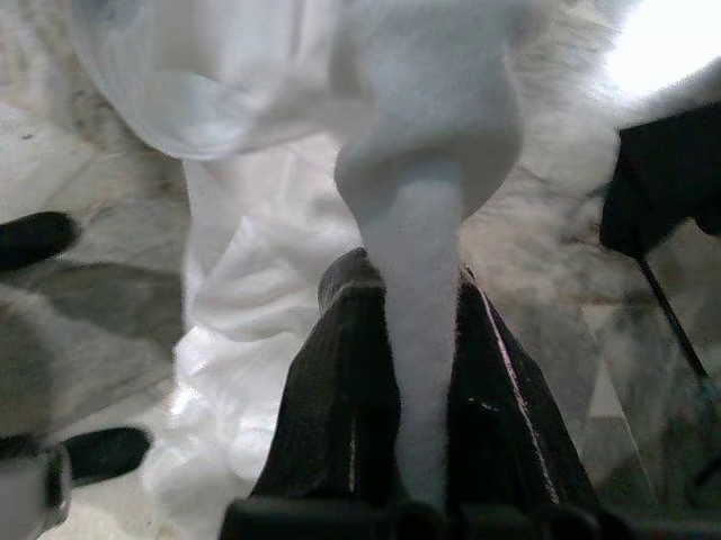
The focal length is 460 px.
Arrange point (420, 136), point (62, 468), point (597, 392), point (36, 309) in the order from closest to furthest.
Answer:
point (420, 136) → point (62, 468) → point (36, 309) → point (597, 392)

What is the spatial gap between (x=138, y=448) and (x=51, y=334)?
0.663 ft

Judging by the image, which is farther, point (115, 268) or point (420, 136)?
point (115, 268)

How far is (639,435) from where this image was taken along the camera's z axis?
0.969 m

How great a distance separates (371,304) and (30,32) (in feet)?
3.222

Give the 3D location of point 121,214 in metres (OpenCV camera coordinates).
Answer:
(-0.384, -0.078, 0.724)

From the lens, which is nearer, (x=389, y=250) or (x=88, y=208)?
(x=389, y=250)

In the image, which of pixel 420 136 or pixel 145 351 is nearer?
pixel 420 136

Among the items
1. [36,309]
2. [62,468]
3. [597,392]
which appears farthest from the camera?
[597,392]

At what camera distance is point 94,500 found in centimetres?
60.7

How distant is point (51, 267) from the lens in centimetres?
66.6

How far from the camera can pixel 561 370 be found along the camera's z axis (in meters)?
0.943

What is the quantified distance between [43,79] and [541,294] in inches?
39.76

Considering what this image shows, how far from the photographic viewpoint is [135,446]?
625 millimetres

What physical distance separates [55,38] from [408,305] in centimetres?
97.3

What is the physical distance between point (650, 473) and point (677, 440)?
0.113 meters

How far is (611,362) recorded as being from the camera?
99.7cm

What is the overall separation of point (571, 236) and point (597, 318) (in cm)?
19.6

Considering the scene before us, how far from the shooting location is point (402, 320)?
61 mm

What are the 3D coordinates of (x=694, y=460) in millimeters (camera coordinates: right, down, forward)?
(728, 433, 999)

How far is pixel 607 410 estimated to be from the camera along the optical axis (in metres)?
0.958

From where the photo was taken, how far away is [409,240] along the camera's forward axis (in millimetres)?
61

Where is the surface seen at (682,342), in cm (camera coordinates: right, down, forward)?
(75.9, 18.8, 108.0)
